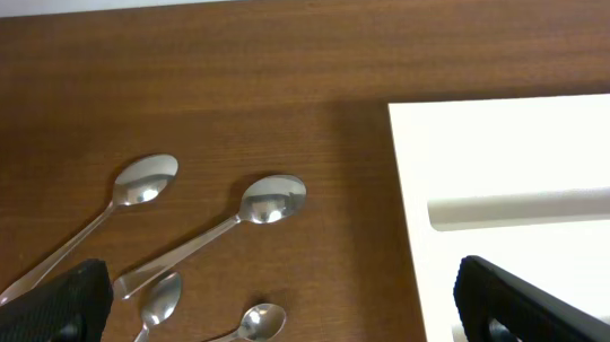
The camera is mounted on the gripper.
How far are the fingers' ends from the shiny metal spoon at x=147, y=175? ~11.0 in
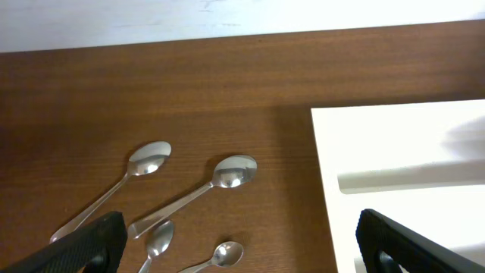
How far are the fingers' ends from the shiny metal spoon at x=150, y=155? ~11.1 in
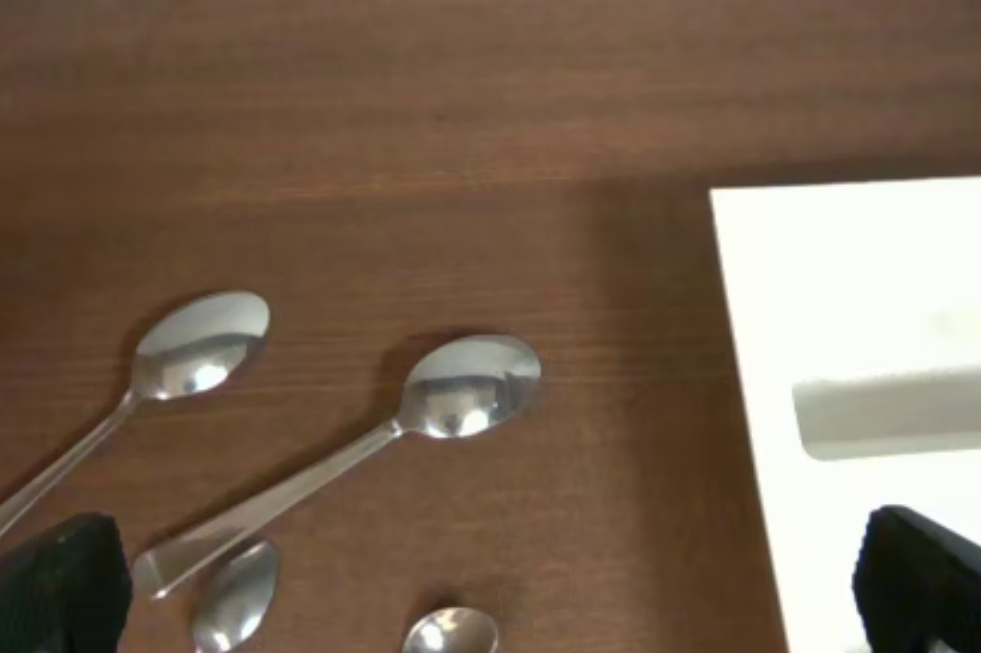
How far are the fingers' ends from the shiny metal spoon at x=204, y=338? ~11.0 in
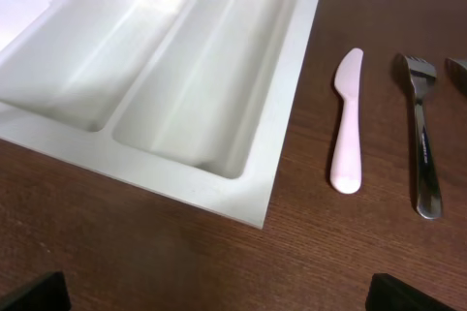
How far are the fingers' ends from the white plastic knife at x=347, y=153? ~7.1 in
